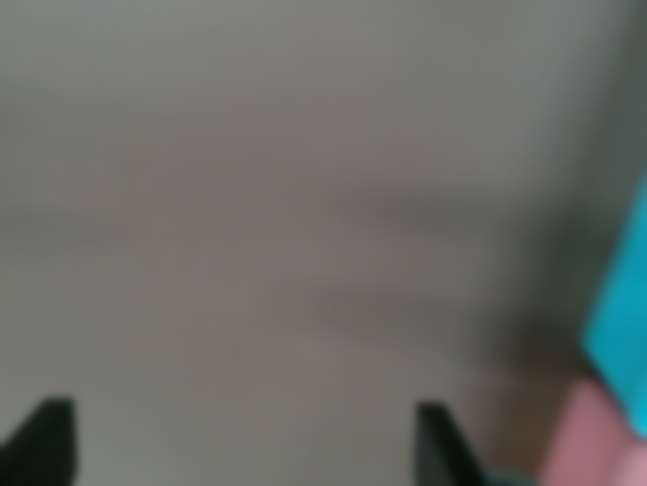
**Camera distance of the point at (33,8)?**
approx. 397 mm

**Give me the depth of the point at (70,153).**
approx. 431 mm

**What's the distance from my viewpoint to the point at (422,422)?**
approx. 145 mm

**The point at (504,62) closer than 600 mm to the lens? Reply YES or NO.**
YES

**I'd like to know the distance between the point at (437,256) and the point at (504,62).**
approx. 153 mm

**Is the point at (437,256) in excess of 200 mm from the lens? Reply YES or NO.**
YES

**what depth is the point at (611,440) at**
approx. 475 mm

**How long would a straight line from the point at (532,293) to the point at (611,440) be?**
approx. 129 mm

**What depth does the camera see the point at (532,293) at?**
approx. 472 mm

